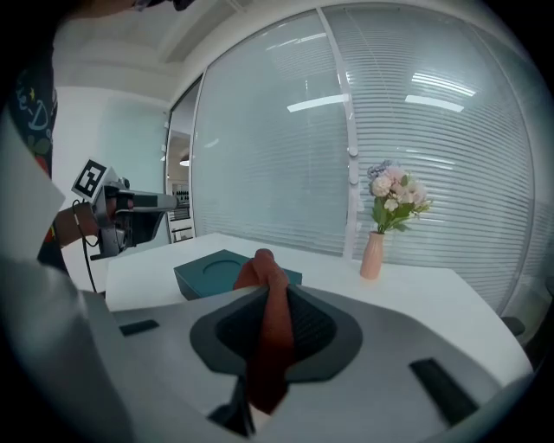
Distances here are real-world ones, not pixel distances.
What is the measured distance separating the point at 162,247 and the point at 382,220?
85.8cm

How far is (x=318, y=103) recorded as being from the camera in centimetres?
41.2

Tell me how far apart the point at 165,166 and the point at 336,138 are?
1972mm

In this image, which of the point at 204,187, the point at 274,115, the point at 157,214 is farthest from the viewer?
the point at 204,187

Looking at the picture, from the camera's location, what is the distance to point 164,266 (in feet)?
1.153

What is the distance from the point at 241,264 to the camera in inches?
10.98

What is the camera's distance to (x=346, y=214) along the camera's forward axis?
0.442 meters

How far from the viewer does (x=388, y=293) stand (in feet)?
0.782

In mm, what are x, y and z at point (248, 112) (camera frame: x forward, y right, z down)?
(575, -163, -580)

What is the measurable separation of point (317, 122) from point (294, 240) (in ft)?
1.636

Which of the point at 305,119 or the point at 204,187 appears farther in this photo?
the point at 204,187

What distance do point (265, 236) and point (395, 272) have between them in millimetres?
549

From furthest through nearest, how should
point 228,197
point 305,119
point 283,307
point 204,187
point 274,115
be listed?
1. point 204,187
2. point 228,197
3. point 274,115
4. point 305,119
5. point 283,307

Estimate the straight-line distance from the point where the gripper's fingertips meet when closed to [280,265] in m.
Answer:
0.322

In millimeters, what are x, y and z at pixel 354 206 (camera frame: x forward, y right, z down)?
(416, 261, -47)

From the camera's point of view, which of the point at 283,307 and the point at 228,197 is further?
the point at 228,197

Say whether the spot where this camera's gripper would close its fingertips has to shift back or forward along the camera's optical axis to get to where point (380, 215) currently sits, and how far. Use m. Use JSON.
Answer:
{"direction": "forward", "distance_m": 0.167}

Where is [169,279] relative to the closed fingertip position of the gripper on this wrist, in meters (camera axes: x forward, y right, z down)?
(0.180, -0.304, 0.117)

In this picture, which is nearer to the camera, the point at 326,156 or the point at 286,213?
the point at 326,156

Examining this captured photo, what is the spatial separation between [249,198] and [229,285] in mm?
505

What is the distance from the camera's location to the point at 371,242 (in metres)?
0.304

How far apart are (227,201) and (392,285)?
827mm

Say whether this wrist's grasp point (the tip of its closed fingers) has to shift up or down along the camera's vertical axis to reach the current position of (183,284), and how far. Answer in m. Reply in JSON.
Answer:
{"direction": "down", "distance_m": 0.074}

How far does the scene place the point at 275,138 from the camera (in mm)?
530

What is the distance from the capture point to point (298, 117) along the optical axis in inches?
18.27

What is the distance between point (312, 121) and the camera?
440 mm

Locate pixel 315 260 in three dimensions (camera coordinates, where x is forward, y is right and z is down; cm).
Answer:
(44.6, 12.9, 14.6)
